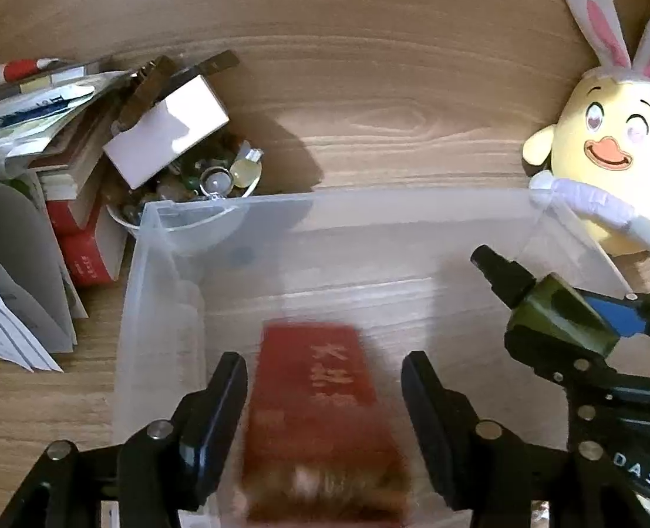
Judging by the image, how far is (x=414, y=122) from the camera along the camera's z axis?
298 mm

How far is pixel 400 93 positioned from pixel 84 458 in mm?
309

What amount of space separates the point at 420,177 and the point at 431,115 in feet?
0.22

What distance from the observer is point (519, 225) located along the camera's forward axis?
0.757 feet

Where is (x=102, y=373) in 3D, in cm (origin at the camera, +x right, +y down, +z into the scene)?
(-13.4, 6.5, 18.0)

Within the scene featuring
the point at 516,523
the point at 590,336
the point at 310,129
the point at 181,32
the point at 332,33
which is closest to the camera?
the point at 516,523

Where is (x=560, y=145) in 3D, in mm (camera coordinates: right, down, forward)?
(229, -116, 284)

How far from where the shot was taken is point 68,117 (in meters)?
0.12

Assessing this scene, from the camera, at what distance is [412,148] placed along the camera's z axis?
317mm

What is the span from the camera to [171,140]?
0.608 ft

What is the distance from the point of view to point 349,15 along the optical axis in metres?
0.22

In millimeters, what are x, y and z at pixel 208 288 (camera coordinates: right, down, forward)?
(-72, 15, 214)

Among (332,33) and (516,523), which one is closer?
(516,523)

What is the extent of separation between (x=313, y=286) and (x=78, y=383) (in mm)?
163

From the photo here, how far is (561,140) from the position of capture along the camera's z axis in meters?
0.28

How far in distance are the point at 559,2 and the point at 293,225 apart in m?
0.33

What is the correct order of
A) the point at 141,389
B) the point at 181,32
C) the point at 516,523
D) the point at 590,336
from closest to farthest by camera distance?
the point at 516,523 → the point at 141,389 → the point at 590,336 → the point at 181,32

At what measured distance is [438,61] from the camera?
0.844ft

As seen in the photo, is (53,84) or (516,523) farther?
(53,84)

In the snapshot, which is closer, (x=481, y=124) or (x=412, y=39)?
(x=412, y=39)

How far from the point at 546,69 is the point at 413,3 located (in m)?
0.16

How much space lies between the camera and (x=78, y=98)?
0.419 feet

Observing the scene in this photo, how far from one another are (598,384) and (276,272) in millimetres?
179
